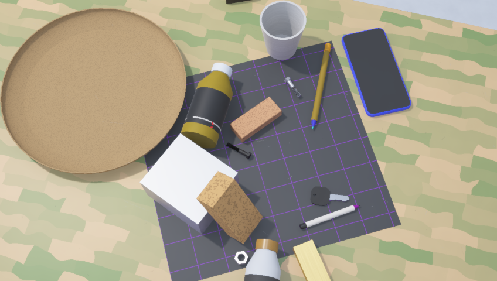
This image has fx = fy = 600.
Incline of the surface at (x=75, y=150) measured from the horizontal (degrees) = 0
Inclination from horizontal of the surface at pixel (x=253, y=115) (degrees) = 0
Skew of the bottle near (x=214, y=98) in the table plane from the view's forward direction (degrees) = 19
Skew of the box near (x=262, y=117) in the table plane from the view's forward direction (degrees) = 56
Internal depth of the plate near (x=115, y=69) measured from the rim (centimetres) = 2.0
